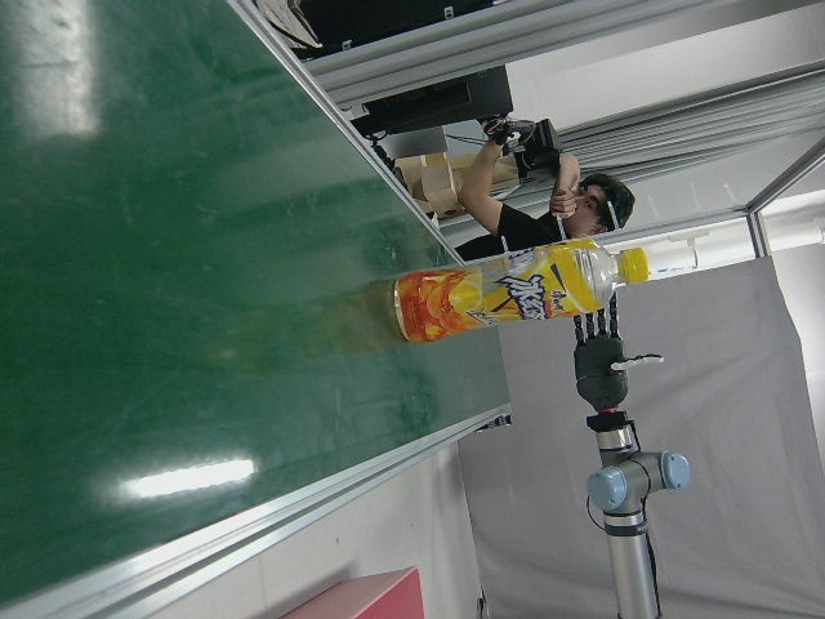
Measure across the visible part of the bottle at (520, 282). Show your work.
True size ≈ 5.7 cm
Edge pixels: (515, 253), (527, 317)
Apparent size = √((527 − 515)² + (317 − 253)²) = 65 px
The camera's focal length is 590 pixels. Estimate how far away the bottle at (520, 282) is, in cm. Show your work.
Distance = focal length × true size / apparent size = 590 × 5.7 / 65 = 51.7 cm
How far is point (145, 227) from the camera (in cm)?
19.7
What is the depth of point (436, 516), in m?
1.338
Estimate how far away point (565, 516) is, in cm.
163.3
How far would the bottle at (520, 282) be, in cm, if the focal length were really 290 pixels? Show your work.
Distance = focal length × true size / apparent size = 290 × 5.7 / 65 = 25.4 cm
